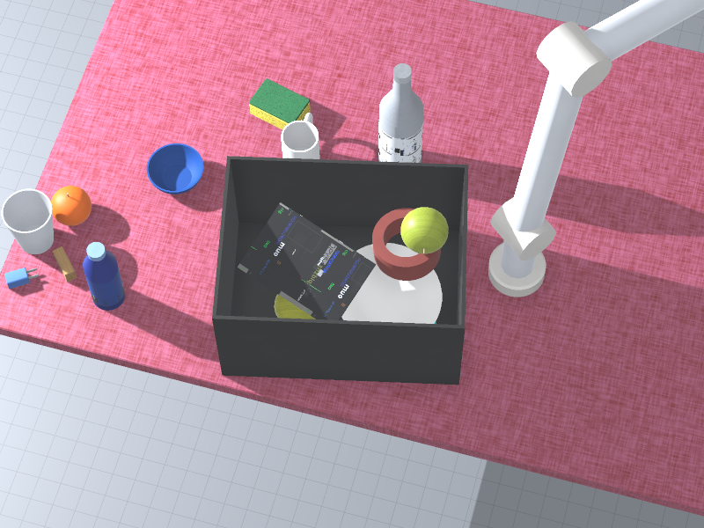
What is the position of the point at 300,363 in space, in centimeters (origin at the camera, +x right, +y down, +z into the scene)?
(-8.5, 16.6, 301.0)

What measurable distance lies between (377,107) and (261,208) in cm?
32.1

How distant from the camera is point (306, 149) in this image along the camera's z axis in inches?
128.65

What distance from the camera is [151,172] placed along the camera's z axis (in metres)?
3.228

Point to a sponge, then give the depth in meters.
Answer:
[278,105], 3.269 meters

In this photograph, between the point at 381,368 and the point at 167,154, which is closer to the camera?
the point at 381,368

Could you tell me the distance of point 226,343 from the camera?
9.689 ft

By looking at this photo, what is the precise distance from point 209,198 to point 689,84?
904 millimetres

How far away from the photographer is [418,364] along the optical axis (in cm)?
299.1

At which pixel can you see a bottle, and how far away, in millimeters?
[103, 277], 3021 millimeters

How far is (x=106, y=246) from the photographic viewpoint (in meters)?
3.184

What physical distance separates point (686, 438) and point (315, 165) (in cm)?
76.3

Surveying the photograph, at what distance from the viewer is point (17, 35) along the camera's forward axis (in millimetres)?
4288

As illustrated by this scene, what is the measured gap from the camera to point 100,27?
4297 mm

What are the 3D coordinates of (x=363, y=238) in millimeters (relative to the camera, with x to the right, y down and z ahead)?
(19, -44, 3183)

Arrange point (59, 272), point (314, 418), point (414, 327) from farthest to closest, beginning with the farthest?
point (314, 418), point (59, 272), point (414, 327)

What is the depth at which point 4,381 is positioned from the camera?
387.5 cm

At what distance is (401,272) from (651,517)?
3.353ft
